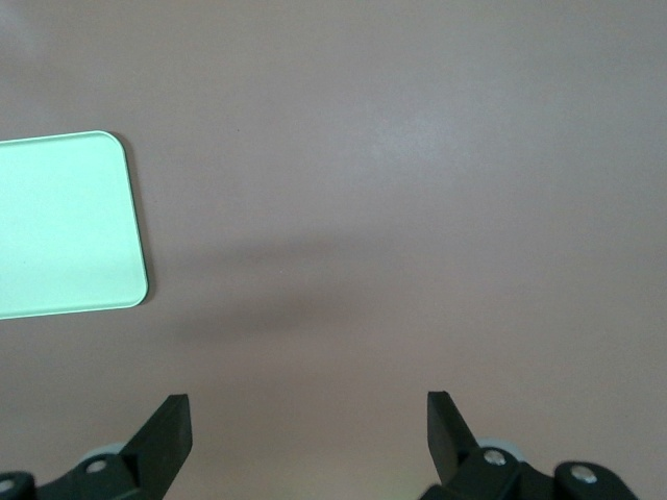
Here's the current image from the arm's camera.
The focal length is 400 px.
Input: What depth would a depth sensor at the camera report for the spot at (199, 107)?
Output: About 0.579 m.
Input: What's the camera depth reading for the spot at (347, 229)?
Output: About 0.600 m.
Input: Depth reading at the spot at (266, 245)?
Output: About 0.608 m.
